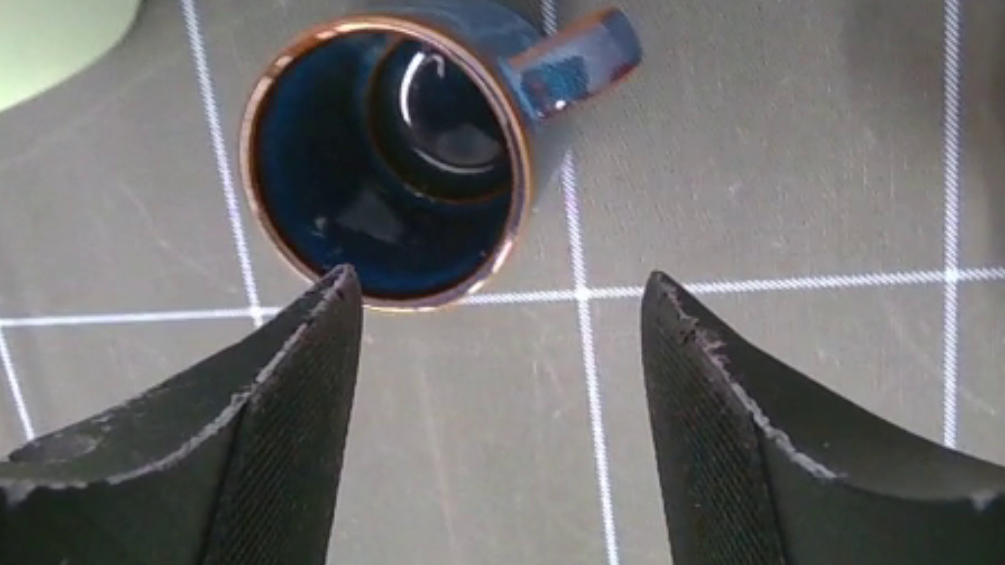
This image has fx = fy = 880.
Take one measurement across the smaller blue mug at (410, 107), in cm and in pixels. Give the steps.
Physical size ≈ 5.7 cm
Edges: (305, 36), (535, 192)
Size in the image = sqrt((535 - 305)^2 + (192 - 36)^2) = 278 px
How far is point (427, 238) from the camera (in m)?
0.22
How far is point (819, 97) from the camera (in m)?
0.24
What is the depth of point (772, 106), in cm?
24.2
